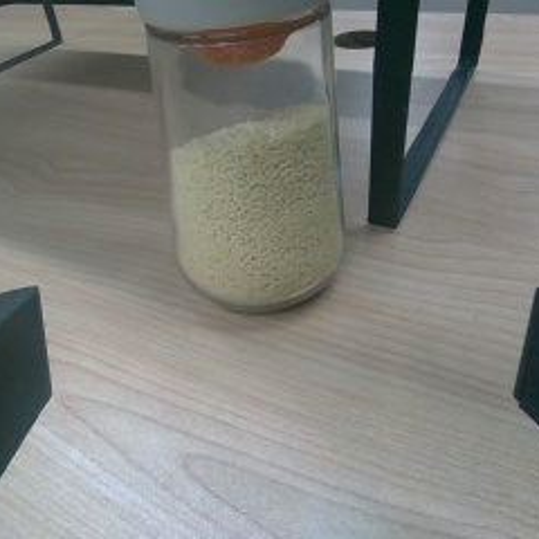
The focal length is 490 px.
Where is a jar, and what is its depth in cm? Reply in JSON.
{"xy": [239, 50], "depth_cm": 12.4}
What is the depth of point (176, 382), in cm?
16.3
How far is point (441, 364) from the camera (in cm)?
15.7
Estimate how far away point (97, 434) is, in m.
0.151
